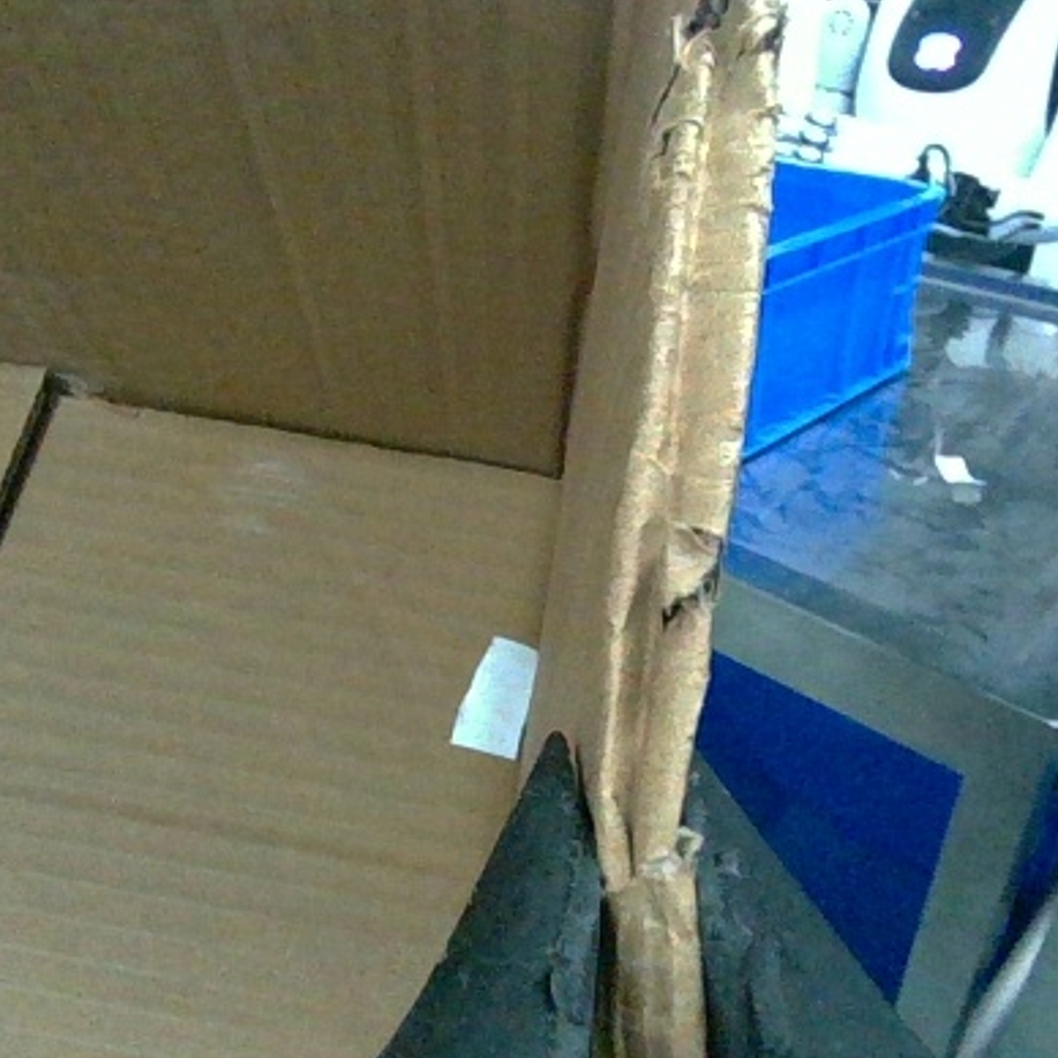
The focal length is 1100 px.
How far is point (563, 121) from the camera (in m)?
0.200
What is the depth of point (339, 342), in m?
0.278
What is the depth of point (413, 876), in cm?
26.4
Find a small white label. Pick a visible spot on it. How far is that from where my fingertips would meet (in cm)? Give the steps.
Where the fingertips would meet: at (609, 772), depth ≈ 10.1 cm
Small white label: at (497, 696), depth ≈ 28.5 cm
Ahead = object depth - fingertip depth = 28.5 - 10.1 = 18.4 cm
Right of the fingertips ≈ -1.3 cm
Down from the fingertips ≈ 2.2 cm
Straight-line distance = √(ahead² + right² + down²) = √(18.4² + (-1.3)² + 2.2²) = 18.6 cm
